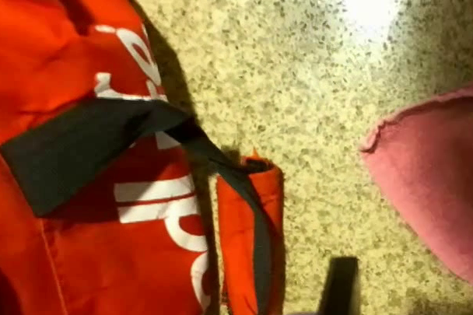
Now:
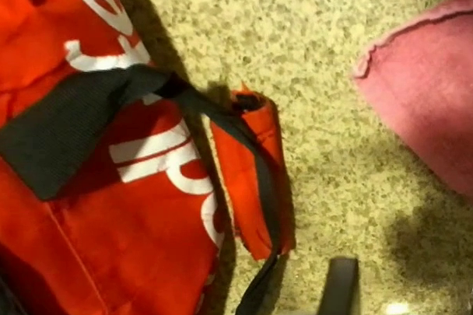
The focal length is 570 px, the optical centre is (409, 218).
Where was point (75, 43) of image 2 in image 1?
[106, 76]
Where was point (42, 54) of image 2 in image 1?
[73, 79]
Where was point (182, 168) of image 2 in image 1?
[181, 220]
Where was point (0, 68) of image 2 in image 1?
[30, 88]
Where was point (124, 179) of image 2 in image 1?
[122, 219]
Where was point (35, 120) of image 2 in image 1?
[51, 133]
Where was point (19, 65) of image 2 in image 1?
[48, 88]
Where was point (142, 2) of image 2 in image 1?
[173, 69]
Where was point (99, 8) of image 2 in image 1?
[135, 53]
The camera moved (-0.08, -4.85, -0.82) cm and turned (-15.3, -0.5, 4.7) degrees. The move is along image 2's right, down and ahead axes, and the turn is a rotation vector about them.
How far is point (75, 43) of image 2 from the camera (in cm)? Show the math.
In image 1: (106, 76)
Lens distortion: small
Corrected for the turn = (106, 76) rotated by (15.3, 0.5, -4.7) degrees = (63, -71)
Parallax in y = -71 − 43 = -114 px
Pixels from centre = -71 − 218 = -289 px
Depth = (focal length × move down − pixels from centre × move ahead) / parallax = (570 × (-4.85) − (-289) × (-0.82)) / (-114) = (-2764.5 − 236.98) / (-114) = -3001.48 / (-114) = 26.3 cm
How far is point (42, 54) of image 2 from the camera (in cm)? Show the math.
In image 1: (73, 79)
Lens distortion: small
Corrected for the turn = (73, 79) rotated by (15.3, 0.5, -4.7) degrees = (28, -64)
Parallax in y = -64 − 54 = -118 px
Pixels from centre = -64 − 218 = -282 px
Depth = (focal length × move down − pixels from centre × move ahead) / parallax = (570 × (-4.85) − (-282) × (-0.82)) / (-118) = (-2764.5 − 231.24) / (-118) = -2995.74 / (-118) = 25.4 cm
